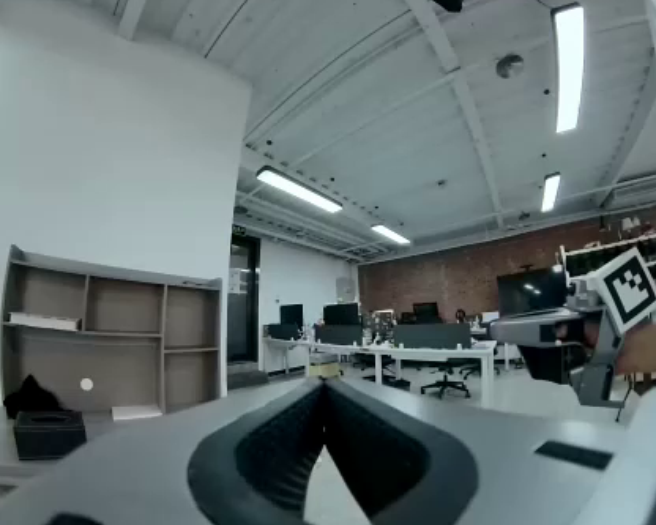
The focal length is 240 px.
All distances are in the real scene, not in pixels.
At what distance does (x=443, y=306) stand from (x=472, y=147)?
378.0 centimetres

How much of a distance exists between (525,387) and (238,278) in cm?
506.3

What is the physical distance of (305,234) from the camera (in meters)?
5.15

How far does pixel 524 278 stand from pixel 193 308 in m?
5.59

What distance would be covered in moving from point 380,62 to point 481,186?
2767 millimetres

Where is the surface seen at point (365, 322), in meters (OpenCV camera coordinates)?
(0.494, 0.799, 3.093)

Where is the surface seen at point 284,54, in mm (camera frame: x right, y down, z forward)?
(-319, -1586, 1435)

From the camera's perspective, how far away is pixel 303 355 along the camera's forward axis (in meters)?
5.01

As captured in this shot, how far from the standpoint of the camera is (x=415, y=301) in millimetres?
5623

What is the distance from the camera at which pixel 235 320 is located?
419.1cm

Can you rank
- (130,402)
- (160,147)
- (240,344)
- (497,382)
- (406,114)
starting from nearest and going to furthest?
(130,402)
(160,147)
(406,114)
(497,382)
(240,344)

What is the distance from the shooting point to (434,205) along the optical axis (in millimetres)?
4057

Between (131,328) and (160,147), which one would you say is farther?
(160,147)

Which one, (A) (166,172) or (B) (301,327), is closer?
(A) (166,172)

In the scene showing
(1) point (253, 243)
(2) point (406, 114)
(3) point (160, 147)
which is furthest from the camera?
(1) point (253, 243)

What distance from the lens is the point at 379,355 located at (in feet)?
8.94

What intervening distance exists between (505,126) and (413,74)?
4.235 ft

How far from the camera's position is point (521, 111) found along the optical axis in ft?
5.86

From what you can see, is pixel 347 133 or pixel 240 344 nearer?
pixel 347 133

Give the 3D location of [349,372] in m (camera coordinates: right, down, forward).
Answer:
(0.439, 2.247, 4.576)

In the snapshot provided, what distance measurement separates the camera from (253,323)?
439.8 cm

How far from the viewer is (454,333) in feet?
7.20

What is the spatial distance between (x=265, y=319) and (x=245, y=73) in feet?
13.31
